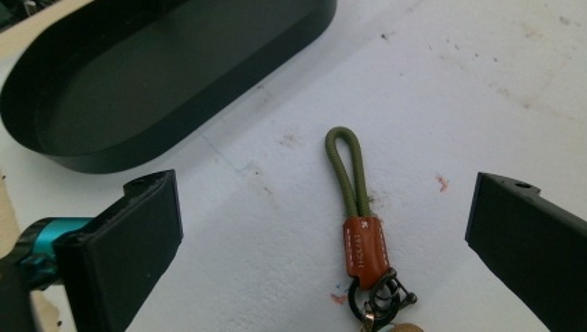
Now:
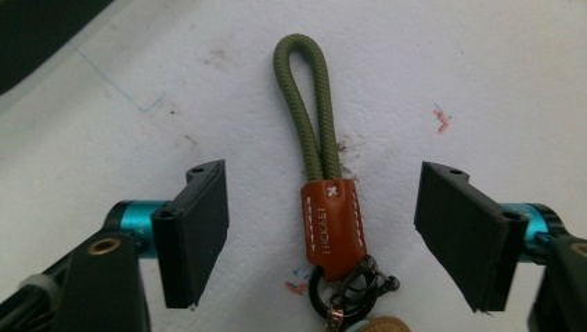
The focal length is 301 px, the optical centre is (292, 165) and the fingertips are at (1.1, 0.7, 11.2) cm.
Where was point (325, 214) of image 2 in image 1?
[360, 239]
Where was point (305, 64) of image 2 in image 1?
[345, 144]
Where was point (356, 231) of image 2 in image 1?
[382, 254]
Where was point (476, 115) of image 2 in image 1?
[468, 180]
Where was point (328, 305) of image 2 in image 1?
[362, 309]
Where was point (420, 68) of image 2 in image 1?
[424, 149]
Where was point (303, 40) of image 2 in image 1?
[344, 130]
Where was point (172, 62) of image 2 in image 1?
[259, 142]
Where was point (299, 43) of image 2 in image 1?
[342, 132]
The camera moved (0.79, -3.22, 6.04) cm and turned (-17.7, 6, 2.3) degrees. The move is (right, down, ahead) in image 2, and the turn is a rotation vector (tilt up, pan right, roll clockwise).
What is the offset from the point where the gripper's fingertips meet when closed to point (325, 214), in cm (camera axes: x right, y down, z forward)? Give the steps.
In image 1: (360, 239)
Lens distortion: small
Corrected for the turn = (360, 239) rotated by (17.7, -6, -2.3) degrees = (327, 142)
Parallax in y = 142 - 214 = -72 px
Pixels from centre = 142 - 165 = -23 px
Depth = (focal length * move down - pixels from centre * move ahead) / parallax = (301 * (-3.22) - (-23) * 6.04) / (-72) = (-969.22 - (-138.92)) / (-72) = -830.3 / (-72) = 11.5 cm
Right of the camera = (x - centre x) * depth / focal length = (325 - 292) * 11.5 / 301 = 1.3 cm
Down from the camera = (y - centre y) * depth / focal length = (214 - 165) * 11.5 / 301 = 1.9 cm
From the fingertips = (right, down, depth) - fingertips = (1.3, 1.9, 11.5) - (1.1, 0.7, 11.2) = (0.2, 1.2, 0.3) cm
Between the fingers? maybe
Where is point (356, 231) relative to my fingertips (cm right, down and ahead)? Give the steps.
In image 1: (382, 254)
Lens distortion: small
Corrected for the turn = (382, 254) rotated by (17.7, -6, -2.3) degrees = (347, 155)
Parallax in y = 155 - 231 = -76 px
Pixels from centre = 155 - 165 = -10 px
Depth = (focal length * move down - pixels from centre * move ahead) / parallax = (301 * (-3.22) - (-10) * 6.04) / (-76) = (-969.22 - (-60.4)) / (-76) = -908.82 / (-76) = 12.0 cm
Right of the camera = (x - centre x) * depth / focal length = (356 - 292) * 12.0 / 301 = 2.6 cm
Down from the camera = (y - centre y) * depth / focal length = (231 - 165) * 12.0 / 301 = 2.6 cm
From the fingertips = (right, down, depth) - fingertips = (2.6, 2.6, 12.0) - (1.1, 0.7, 11.2) = (1.5, 1.9, 0.8) cm
Between the fingers? no
